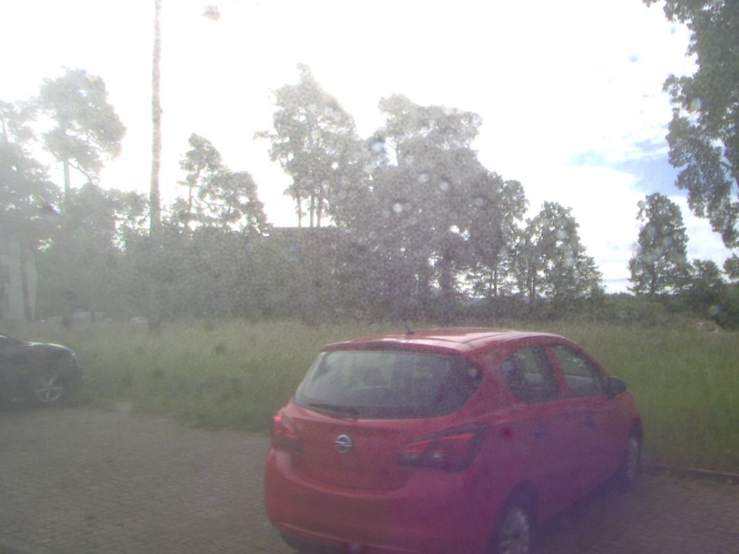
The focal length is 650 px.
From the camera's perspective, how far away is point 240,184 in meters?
76.4

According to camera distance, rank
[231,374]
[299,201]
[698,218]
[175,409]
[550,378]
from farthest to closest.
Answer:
1. [299,201]
2. [698,218]
3. [231,374]
4. [175,409]
5. [550,378]

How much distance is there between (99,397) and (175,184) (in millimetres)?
70983

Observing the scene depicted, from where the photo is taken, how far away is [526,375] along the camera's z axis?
4.15m

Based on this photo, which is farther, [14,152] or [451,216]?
[14,152]

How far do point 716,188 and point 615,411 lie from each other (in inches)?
1751

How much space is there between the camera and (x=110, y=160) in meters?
50.4

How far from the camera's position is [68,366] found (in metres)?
12.5

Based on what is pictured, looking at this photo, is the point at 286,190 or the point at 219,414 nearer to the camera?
the point at 219,414

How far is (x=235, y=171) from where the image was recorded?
265ft

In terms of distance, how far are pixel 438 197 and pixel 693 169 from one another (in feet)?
74.4

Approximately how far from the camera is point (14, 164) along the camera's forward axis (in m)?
78.3

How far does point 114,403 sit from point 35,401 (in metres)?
1.33

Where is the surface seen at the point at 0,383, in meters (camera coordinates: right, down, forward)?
(-5.98, 1.71, 11.52)

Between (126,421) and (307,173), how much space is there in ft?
129

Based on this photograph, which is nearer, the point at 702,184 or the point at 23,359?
the point at 23,359

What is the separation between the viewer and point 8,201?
7710 cm

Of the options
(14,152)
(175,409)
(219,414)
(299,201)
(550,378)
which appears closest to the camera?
(550,378)

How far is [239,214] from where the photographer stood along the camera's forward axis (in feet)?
253

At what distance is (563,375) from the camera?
4489 millimetres

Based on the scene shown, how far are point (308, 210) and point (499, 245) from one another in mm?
16687

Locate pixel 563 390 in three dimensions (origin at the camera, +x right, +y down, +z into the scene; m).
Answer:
(1.37, 0.77, 4.47)

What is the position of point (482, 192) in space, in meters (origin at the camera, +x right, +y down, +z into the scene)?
(8.95, -6.34, 51.03)
